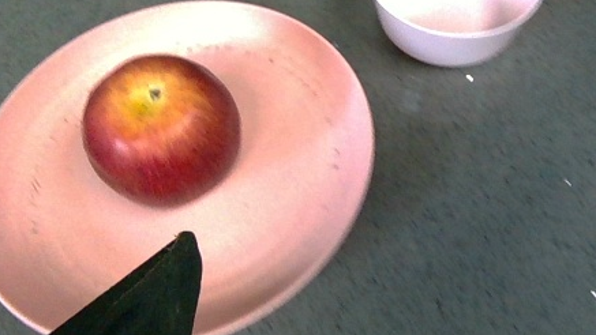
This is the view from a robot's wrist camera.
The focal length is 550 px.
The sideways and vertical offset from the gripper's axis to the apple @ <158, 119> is 10.7 cm to the left and 5.1 cm down.
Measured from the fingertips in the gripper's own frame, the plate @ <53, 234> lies 18.0 cm to the left, 12.4 cm down and 15.5 cm forward.
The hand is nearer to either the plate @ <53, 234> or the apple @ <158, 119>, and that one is the apple.
